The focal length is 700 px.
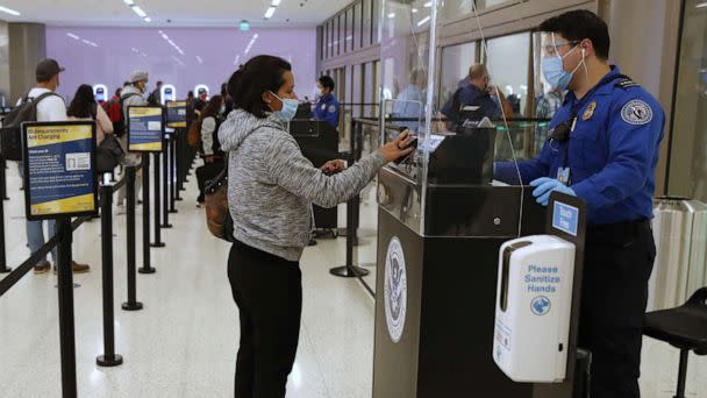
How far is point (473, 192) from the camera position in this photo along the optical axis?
2062 mm

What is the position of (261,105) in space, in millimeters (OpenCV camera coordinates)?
(-304, -308, 2285)

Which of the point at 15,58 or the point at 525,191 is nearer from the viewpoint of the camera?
the point at 525,191

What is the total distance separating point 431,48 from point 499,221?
559mm

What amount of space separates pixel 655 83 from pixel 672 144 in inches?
17.3

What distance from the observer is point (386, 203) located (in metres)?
2.50

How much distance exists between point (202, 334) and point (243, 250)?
1859mm

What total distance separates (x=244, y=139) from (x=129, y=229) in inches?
81.2

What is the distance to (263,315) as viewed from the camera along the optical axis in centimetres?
235

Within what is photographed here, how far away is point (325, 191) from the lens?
2166 mm

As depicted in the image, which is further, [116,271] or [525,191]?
[116,271]

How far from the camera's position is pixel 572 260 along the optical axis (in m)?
1.38

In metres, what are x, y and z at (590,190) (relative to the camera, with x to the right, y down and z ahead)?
(0.64, -0.02, 1.88)

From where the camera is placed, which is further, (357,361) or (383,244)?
(357,361)

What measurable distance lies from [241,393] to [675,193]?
3.50 m

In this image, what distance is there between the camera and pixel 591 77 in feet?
7.06

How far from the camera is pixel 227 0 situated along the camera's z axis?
1677 cm

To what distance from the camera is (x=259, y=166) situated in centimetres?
221

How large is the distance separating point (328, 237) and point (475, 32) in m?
4.24

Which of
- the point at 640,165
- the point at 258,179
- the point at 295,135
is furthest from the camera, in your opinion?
the point at 295,135

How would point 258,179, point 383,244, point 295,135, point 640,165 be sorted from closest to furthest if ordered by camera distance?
1. point 640,165
2. point 258,179
3. point 383,244
4. point 295,135

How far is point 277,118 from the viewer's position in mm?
2314

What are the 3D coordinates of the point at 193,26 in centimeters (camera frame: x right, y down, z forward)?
(-573, -619, 2492)
